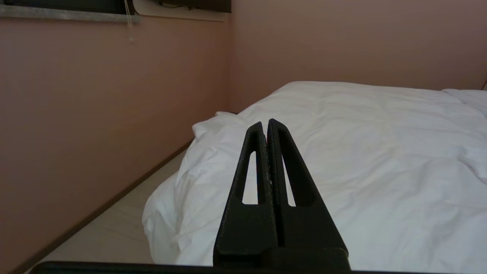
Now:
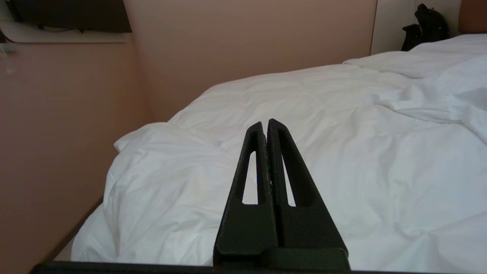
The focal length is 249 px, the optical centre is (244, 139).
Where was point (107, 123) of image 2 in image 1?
[190, 94]
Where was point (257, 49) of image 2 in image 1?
[348, 52]
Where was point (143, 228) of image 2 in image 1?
[200, 221]
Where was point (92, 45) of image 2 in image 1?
[195, 21]
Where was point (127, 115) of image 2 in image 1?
[207, 89]
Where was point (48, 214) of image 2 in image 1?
[130, 160]
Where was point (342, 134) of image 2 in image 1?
[404, 186]
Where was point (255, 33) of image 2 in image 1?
[352, 35]
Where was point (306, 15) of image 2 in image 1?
[416, 26]
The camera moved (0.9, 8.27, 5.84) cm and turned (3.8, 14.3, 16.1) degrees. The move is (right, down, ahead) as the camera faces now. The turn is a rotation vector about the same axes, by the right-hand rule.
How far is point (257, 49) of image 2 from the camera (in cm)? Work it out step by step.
Match in image 1: (348, 52)
Lens distortion: small
Corrected for the turn = (348, 52) rotated by (-3.8, -14.3, -16.1) degrees = (257, 59)
Shift in y = 59 - 49 = 10 px
Pixels from centre = 59 - 139 = -80 px
Depth = (focal length · move down - pixels from centre · move ahead) / shift = (249 · 8.27 - (-80) · 5.84) / 10 = (2059.23 - (-467.2)) / 10 = 2526.43 / 10 = 252.6 cm
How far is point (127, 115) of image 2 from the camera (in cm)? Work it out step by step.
Match in image 1: (207, 89)
Lens distortion: small
Corrected for the turn = (207, 89) rotated by (-3.8, -14.3, -16.1) degrees = (130, 125)
Shift in y = 125 - 115 = 10 px
Pixels from centre = 125 - 139 = -14 px
Depth = (focal length · move down - pixels from centre · move ahead) / shift = (249 · 8.27 - (-14) · 5.84) / 10 = (2059.23 - (-81.76)) / 10 = 2140.99 / 10 = 214.1 cm
